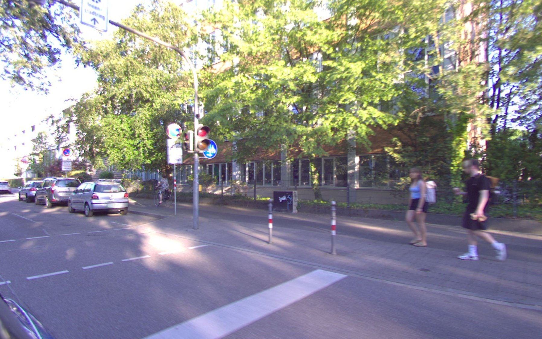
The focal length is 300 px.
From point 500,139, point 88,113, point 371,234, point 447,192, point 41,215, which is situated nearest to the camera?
point 371,234

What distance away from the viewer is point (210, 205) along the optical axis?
17.1m

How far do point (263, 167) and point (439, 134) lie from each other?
1121 centimetres

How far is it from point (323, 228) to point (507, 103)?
378 inches

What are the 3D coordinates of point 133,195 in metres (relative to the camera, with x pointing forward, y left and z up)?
(25.62, 11.71, -2.19)

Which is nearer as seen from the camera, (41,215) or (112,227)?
(112,227)

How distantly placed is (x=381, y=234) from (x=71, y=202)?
13629 millimetres

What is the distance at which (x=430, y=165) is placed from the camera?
33.1 ft

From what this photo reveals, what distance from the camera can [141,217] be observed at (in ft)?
48.1

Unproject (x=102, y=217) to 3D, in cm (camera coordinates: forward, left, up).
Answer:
(1248, 698, -194)

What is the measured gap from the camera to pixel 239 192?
17.7 meters

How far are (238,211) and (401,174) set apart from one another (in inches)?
319

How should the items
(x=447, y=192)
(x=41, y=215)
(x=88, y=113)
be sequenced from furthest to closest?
(x=88, y=113)
(x=41, y=215)
(x=447, y=192)

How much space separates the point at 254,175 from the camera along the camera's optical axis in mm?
25700

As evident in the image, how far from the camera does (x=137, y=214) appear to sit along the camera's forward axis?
1622 centimetres

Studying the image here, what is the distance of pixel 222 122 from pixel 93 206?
6795 millimetres

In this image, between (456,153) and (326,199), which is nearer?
(456,153)

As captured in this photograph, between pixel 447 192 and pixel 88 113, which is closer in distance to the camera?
pixel 447 192

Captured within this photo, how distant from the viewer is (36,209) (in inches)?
726

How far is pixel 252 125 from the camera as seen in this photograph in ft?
42.5

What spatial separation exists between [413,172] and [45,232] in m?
13.7

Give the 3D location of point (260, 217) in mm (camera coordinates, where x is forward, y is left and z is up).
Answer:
(13853, 464, -2158)

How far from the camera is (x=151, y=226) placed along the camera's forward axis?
489 inches
